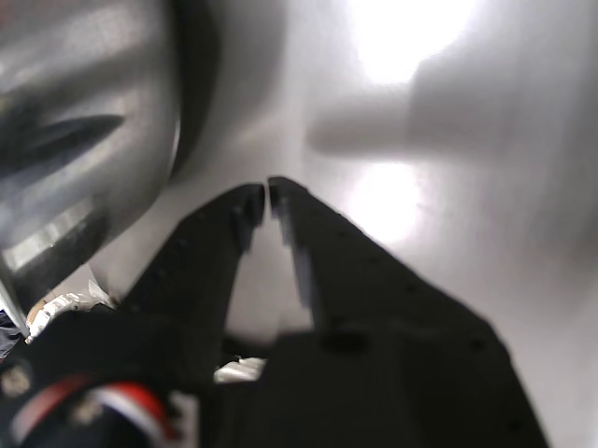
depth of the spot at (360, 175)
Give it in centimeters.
approx. 12.9 cm
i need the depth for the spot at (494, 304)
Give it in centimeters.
approx. 12.7 cm
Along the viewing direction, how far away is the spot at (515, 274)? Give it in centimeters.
approx. 11.6 cm
